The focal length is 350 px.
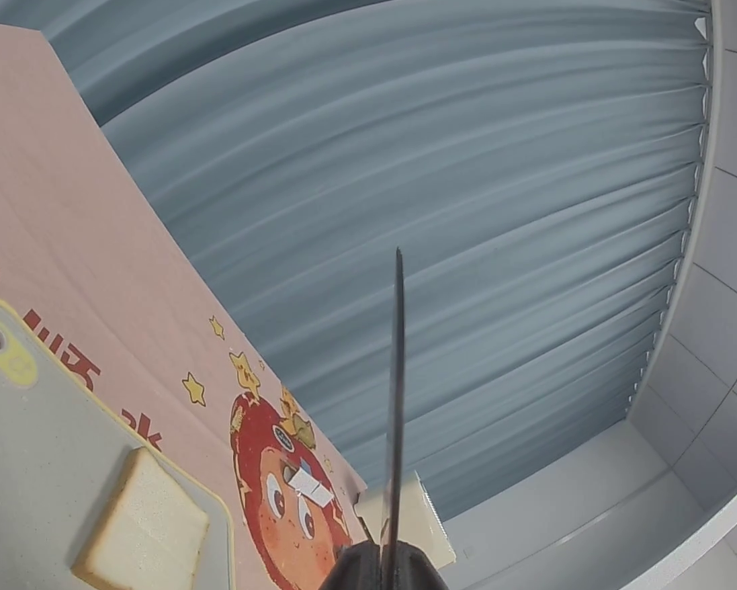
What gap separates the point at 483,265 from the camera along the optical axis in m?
1.314

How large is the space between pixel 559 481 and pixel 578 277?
2.009 meters

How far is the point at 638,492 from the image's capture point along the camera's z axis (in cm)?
213.5

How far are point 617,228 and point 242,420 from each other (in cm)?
173.6

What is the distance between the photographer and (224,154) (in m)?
0.858

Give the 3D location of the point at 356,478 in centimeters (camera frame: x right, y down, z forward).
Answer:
(-3.4, 48.9, 85.5)

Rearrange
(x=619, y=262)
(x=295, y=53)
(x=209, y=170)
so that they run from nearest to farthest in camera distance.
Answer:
1. (x=295, y=53)
2. (x=209, y=170)
3. (x=619, y=262)

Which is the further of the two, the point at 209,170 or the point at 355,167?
the point at 355,167

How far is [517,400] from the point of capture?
6.110ft

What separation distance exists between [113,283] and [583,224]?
1600 mm

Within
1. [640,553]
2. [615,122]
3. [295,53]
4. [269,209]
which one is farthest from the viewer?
[640,553]

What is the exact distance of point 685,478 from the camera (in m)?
1.992

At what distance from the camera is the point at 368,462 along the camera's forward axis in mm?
1722

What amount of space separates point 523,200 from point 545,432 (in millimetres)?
1795

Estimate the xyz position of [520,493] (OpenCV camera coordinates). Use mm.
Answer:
(1306, 1633, 2490)

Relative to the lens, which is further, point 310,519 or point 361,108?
point 361,108

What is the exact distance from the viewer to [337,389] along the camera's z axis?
55.31 inches

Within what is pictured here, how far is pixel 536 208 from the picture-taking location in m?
1.257

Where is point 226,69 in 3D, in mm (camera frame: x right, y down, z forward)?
(-321, -536, 734)

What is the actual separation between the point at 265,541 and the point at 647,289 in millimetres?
2321

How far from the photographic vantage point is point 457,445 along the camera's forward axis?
190.8 centimetres

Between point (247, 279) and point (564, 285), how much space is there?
4.424ft

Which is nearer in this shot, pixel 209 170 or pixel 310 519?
pixel 310 519
